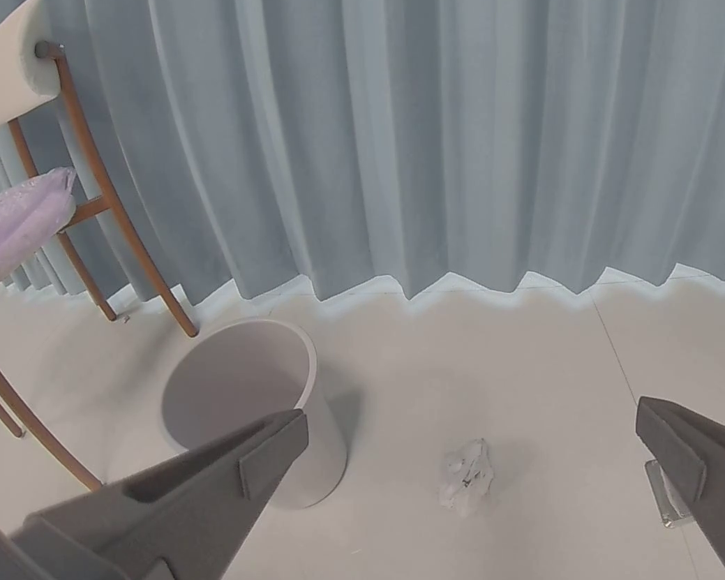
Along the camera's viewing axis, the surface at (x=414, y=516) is fifty-one centimetres out.
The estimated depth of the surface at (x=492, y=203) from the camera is sixty-four centimetres.
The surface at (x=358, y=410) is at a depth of sixty-eight centimetres.
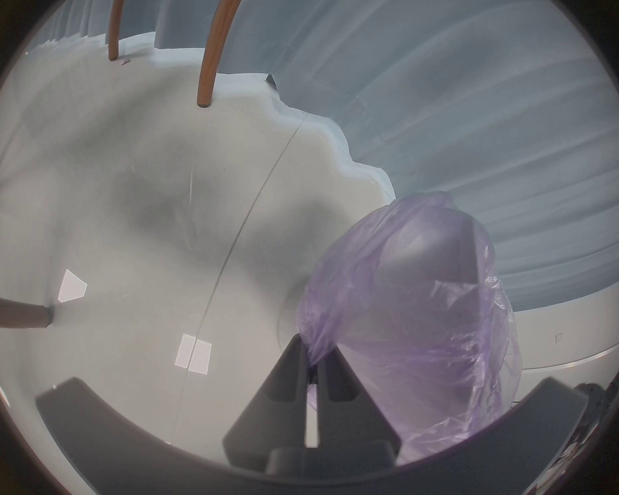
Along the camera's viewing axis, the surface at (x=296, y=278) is twenty-eight centimetres out.
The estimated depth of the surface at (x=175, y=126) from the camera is twenty centimetres.
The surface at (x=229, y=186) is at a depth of twenty-four centimetres.
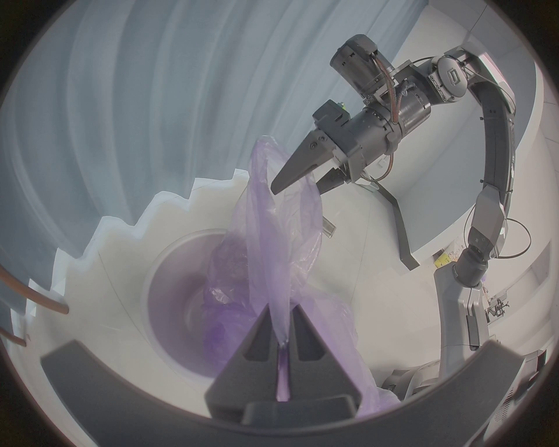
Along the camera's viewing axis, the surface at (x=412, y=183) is one hundred fifty-four centimetres out.
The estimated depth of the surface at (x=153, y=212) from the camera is forty-four centimetres.
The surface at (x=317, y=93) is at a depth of sixty-three centimetres.
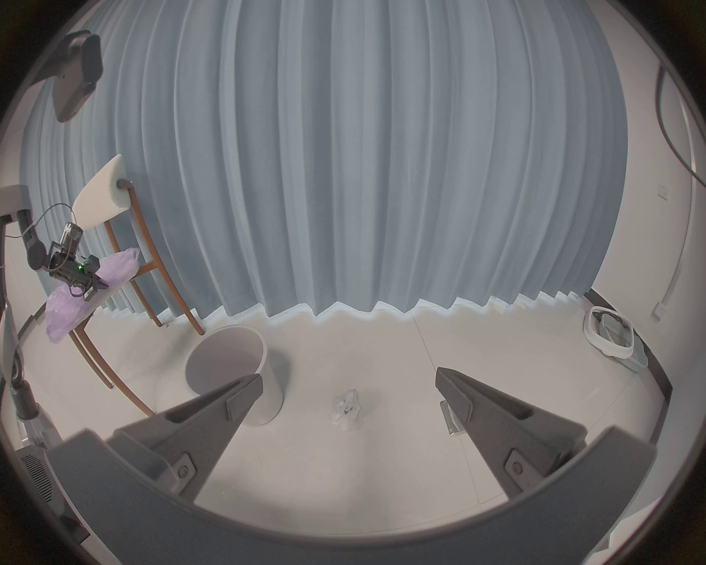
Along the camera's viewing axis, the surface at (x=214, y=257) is sixty-four centimetres out.
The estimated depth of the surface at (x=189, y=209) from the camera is fifty-one centimetres.
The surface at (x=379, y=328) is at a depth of seventy-seven centimetres.
